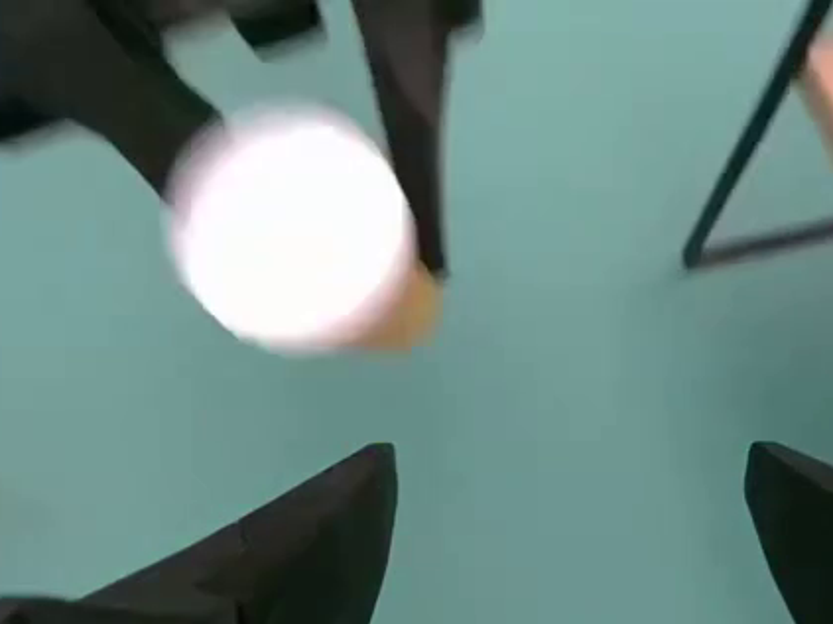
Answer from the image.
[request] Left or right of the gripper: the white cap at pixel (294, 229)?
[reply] left
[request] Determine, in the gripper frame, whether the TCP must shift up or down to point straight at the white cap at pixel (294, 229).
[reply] up
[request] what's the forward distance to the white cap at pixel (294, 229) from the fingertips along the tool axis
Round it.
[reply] approx. 1 inch
